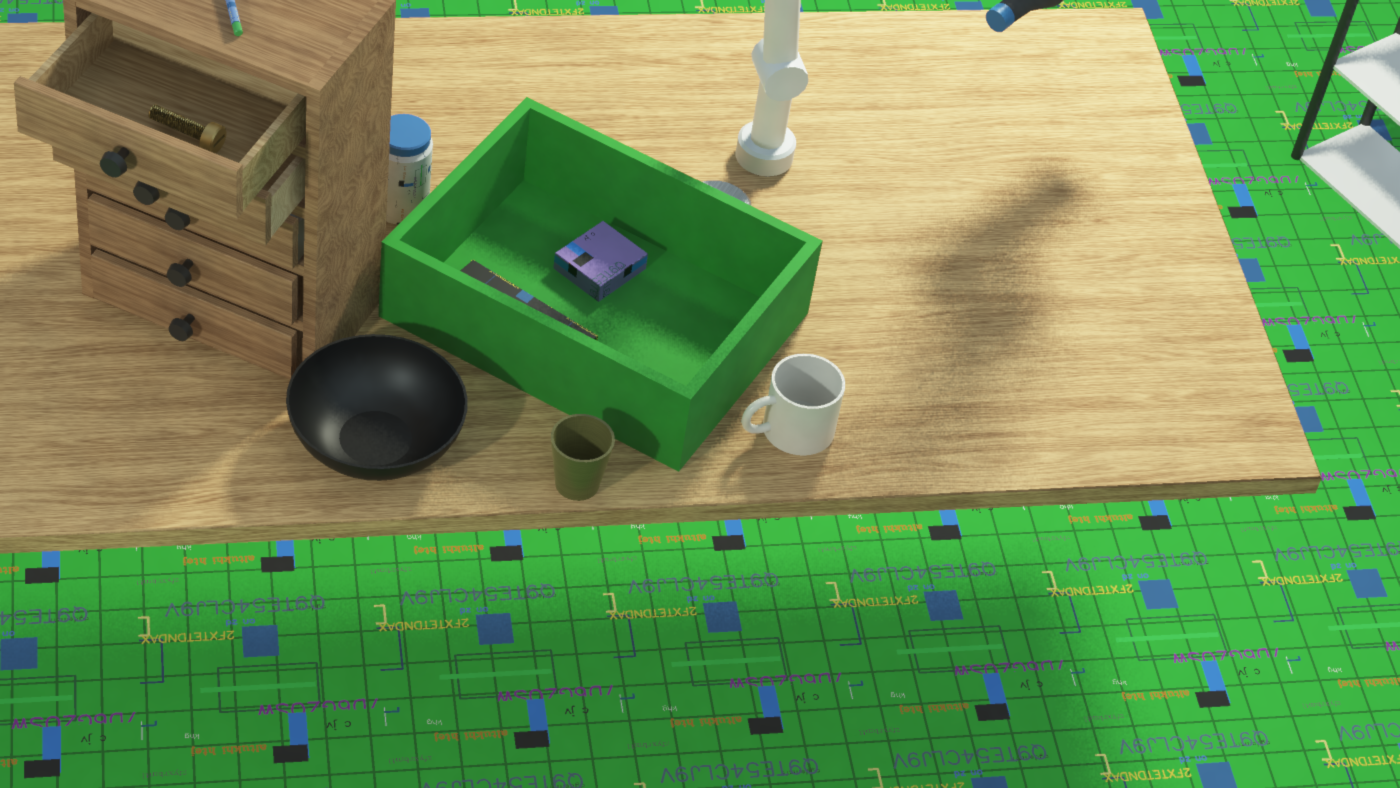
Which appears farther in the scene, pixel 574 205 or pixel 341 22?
pixel 574 205

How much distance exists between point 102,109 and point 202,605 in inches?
51.28

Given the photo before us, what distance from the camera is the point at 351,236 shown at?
3130mm

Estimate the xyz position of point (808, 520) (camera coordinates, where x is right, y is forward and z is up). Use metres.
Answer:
(0.160, 4.242, -0.186)

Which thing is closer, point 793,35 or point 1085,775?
point 793,35

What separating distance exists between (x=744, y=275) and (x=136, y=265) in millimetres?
698

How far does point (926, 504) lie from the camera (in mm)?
3215

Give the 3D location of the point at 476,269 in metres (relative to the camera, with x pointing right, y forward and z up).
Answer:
(-0.256, 3.305, 0.143)

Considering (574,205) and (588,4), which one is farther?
(588,4)

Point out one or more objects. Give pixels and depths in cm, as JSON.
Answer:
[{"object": "mug", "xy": [800, 405], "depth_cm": 316.4}, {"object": "box", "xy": [600, 261], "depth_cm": 334.8}]

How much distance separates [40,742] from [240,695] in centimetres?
27.2

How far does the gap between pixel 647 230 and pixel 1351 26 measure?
2.193m

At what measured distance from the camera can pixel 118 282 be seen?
3202mm

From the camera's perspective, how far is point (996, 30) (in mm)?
3387

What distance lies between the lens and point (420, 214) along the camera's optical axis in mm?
3239

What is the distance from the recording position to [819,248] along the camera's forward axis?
3286 mm

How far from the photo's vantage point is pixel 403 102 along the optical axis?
353.6 cm

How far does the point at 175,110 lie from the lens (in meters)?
2.956
